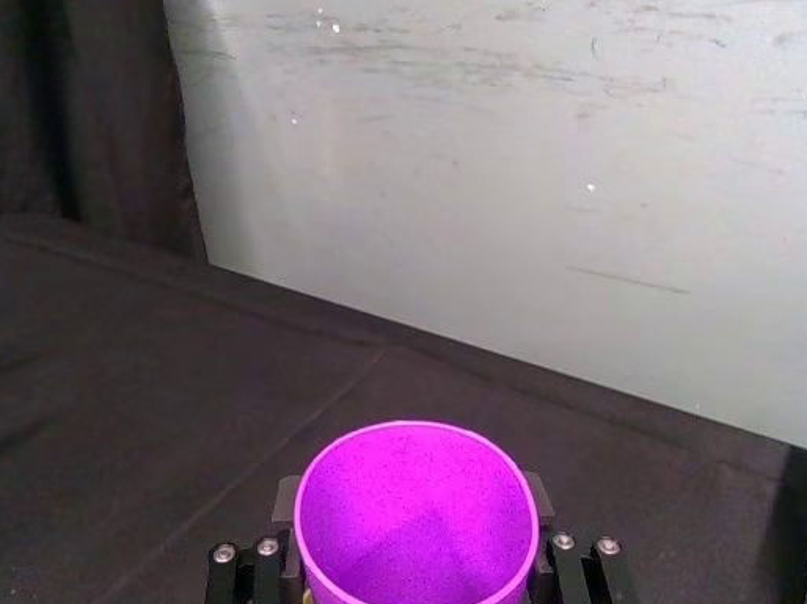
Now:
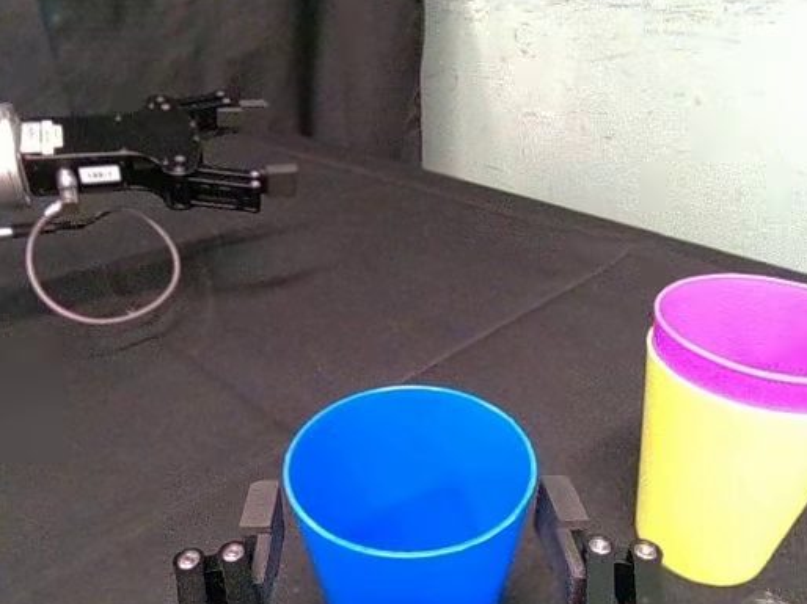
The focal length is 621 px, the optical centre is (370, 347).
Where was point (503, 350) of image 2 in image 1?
[235, 522]
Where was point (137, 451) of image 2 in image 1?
out of view
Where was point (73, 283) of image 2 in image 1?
out of view
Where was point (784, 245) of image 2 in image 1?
[548, 295]
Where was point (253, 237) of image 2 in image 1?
out of view
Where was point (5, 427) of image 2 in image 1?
out of view
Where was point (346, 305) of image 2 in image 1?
[67, 478]
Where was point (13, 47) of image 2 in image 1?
out of view
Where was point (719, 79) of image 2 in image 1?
[470, 143]
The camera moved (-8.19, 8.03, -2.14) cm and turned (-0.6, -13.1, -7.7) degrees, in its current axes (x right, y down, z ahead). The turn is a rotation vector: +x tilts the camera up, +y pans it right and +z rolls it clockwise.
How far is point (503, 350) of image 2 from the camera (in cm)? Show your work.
In image 1: (235, 522)
Lens distortion: small
Corrected for the turn = (235, 522) rotated by (0.6, 13.1, 7.7) degrees = (358, 501)
Disparity in y = 501 - 350 = 151 px
Pixels from centre = 501 - 347 = 154 px
Depth = (focal length × move down - pixels from centre × move ahead) / disparity = (621 × 8.03 - 154 × (-2.14)) / 151 = (4986.63 - (-329.56)) / 151 = 5316.19 / 151 = 35.2 cm
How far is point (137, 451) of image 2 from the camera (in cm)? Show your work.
In image 1: out of view, so can't triangulate
Depth ≈ 29.0 cm
